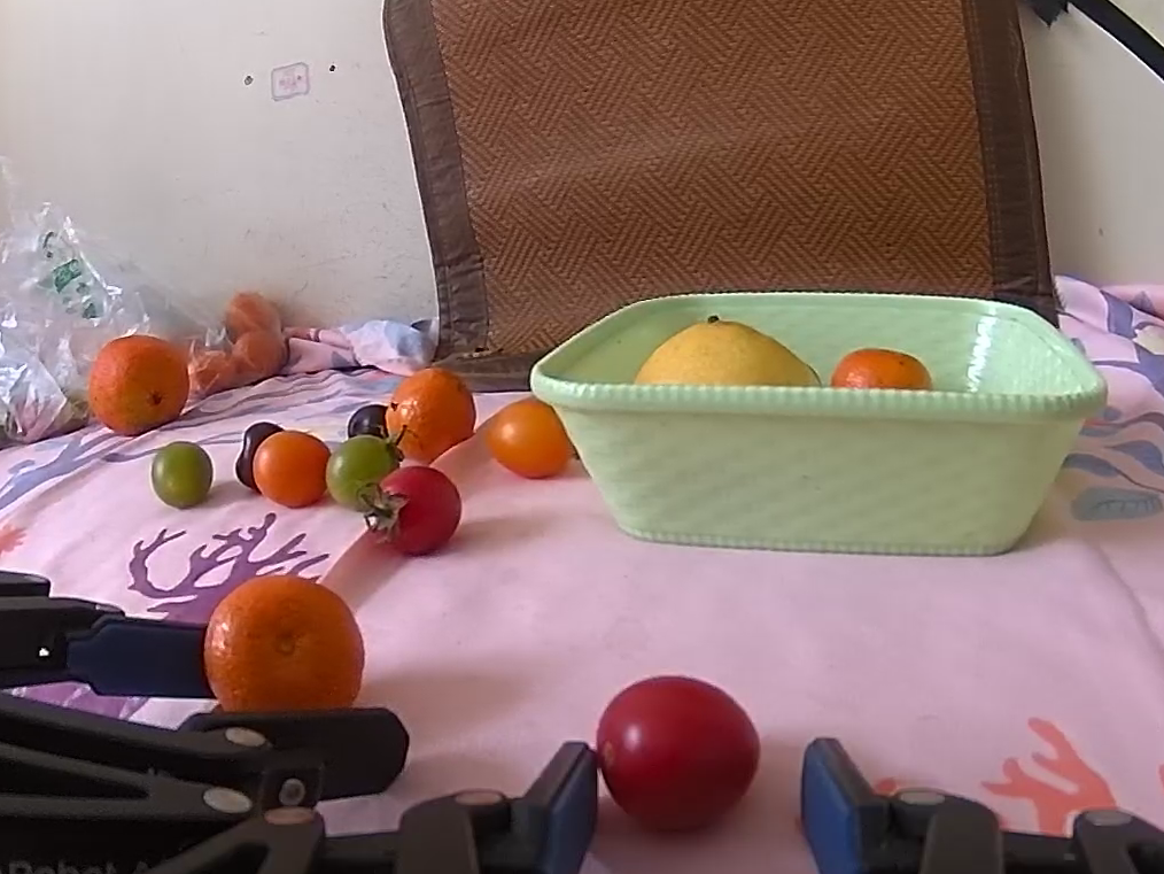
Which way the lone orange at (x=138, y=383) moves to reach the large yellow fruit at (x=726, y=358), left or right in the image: right.
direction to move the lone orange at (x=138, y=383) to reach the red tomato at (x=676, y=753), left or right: right
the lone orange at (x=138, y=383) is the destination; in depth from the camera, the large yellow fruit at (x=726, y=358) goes farther
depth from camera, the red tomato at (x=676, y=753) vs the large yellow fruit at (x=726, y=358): closer
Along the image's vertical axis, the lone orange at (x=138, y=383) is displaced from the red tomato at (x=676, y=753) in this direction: up.
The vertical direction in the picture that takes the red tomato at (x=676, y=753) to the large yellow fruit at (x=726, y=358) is up.
